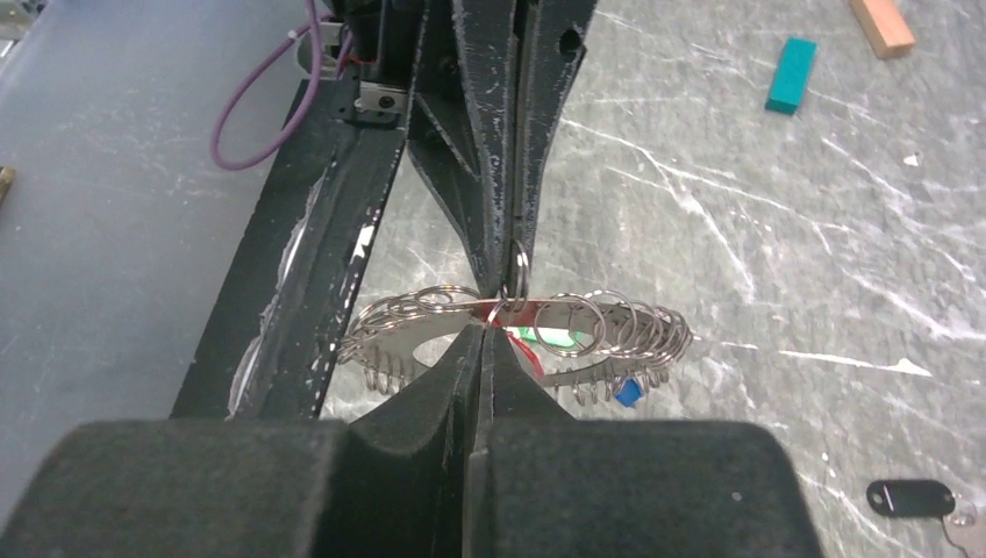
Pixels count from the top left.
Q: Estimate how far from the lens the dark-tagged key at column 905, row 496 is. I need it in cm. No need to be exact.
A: roughly 32 centimetres
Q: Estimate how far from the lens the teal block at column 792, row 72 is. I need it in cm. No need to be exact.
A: roughly 44 centimetres
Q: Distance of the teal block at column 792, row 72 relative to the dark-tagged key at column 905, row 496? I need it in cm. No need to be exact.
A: roughly 34 centimetres
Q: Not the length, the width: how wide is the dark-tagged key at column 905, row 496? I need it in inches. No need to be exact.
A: roughly 1 inch
